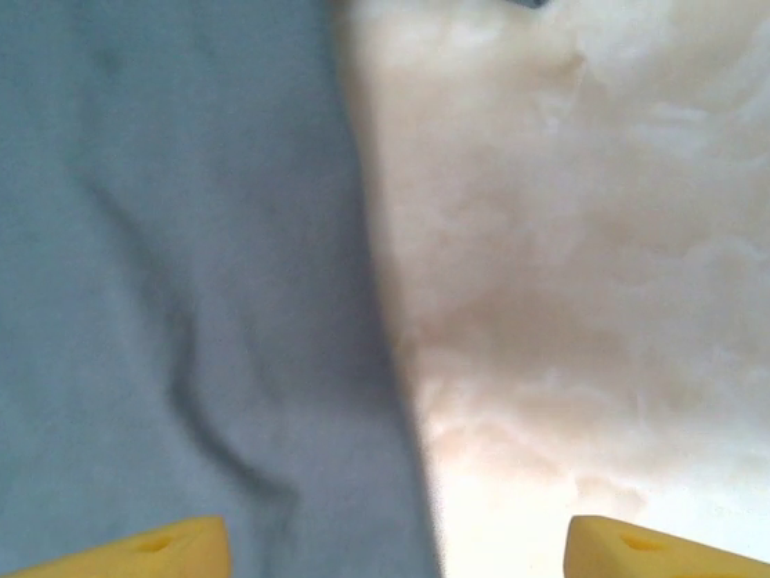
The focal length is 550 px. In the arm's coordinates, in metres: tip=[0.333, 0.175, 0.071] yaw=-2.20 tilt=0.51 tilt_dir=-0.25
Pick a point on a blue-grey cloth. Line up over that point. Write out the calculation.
Blue-grey cloth: pixel (170, 351)
Spot straight below the gripper: (441, 465)
Offset right in the image ≈ -0.085 m
Offset up in the image ≈ 0.032 m
Image right, in the arm's axes = (cos(yaw), sin(yaw)) = (cos(-2.20), sin(-2.20)) = (-0.589, -0.808)
Image up, in the arm's axes = (-sin(yaw), cos(yaw)) = (0.808, -0.589)
Move = offset right * image right + offset up * image up = -0.085 * (-0.589, -0.808) + 0.032 * (0.808, -0.589) = (0.076, 0.050) m
Goal = tip + move = (0.333, 0.175) + (0.076, 0.050) = (0.409, 0.225) m
Distance to move = sqrt(0.076^2 + 0.050^2) = 0.091 m
Lined up already (within 0.02 m)? 0.091 >= 0.02, so no
